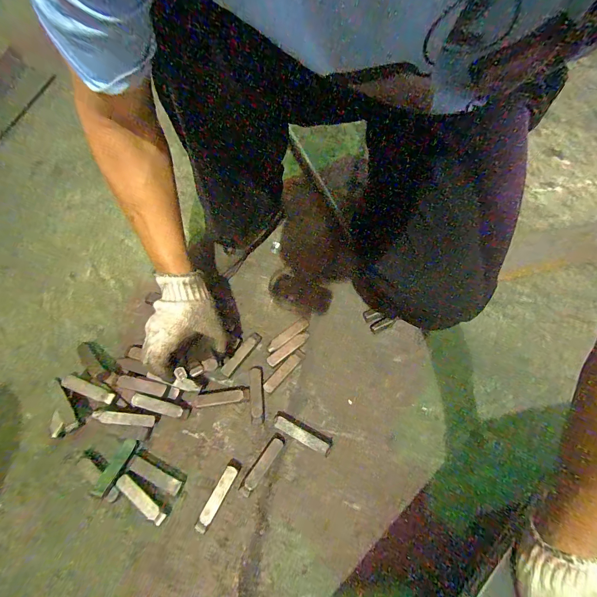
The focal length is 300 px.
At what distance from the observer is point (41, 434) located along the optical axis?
1.491 feet

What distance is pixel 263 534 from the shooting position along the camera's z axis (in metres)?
0.416

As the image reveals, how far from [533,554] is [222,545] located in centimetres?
35.7

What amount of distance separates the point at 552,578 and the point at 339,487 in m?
0.246

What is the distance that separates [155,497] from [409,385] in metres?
0.421

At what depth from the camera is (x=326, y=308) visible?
566 mm

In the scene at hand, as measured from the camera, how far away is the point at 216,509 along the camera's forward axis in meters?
0.412

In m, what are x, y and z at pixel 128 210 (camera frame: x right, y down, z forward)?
(-0.215, -0.112, 0.380)

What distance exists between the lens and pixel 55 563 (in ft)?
1.296

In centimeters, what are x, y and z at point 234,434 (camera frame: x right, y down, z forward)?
(-9.9, 21.2, 47.0)

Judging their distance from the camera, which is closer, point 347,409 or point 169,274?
point 169,274

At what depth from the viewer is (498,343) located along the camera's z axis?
552mm

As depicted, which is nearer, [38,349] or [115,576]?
[115,576]

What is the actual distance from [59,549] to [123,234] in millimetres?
513

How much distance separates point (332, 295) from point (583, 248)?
585 mm

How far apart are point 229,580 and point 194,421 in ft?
0.672

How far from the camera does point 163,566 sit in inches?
15.81

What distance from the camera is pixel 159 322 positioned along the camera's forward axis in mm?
397

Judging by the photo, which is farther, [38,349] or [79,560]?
[38,349]

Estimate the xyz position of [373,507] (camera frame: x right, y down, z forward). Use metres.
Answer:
(0.106, 0.297, 0.427)

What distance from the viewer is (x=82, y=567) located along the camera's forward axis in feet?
1.305
